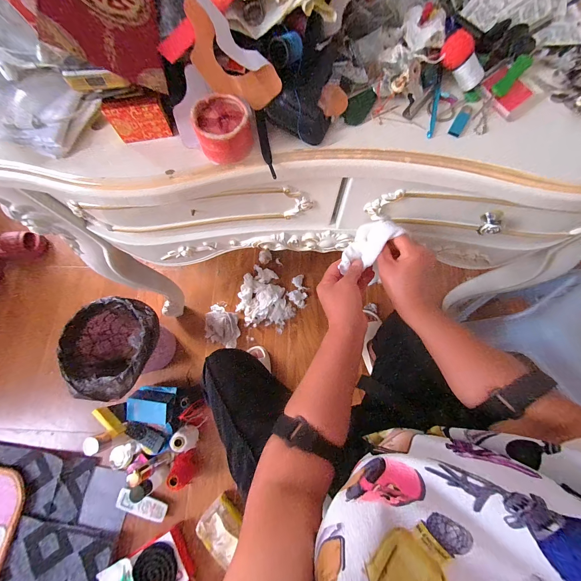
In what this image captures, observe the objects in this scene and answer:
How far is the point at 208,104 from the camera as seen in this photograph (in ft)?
0.832

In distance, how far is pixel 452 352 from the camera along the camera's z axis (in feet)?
0.997

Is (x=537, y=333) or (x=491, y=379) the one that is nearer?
(x=491, y=379)

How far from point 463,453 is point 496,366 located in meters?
0.125

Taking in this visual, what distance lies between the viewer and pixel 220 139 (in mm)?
242

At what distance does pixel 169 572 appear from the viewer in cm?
76.8

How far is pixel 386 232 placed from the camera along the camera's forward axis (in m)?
0.354

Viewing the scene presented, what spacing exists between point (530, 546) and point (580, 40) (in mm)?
496

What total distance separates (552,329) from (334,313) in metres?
0.582

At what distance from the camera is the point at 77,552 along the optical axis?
0.808 meters

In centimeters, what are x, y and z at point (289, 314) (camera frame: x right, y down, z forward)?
(-0.5, 9.1, 98.2)

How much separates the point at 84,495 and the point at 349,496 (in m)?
1.118

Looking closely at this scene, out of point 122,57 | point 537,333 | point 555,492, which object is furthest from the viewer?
point 537,333

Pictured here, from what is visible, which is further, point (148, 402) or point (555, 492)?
point (148, 402)

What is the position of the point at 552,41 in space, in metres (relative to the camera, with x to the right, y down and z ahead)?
(0.300, -0.286, 0.299)

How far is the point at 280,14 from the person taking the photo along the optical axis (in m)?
0.242

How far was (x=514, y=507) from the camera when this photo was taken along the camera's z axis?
15.3 cm

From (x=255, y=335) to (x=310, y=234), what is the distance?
0.609 metres

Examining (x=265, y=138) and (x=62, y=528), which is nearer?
(x=265, y=138)

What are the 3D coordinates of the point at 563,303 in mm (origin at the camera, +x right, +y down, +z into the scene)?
(619, 29, 592)

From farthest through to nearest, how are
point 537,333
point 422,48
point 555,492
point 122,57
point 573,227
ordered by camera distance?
point 537,333 → point 573,227 → point 422,48 → point 122,57 → point 555,492

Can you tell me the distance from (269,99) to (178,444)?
933 mm

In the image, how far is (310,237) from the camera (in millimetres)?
451
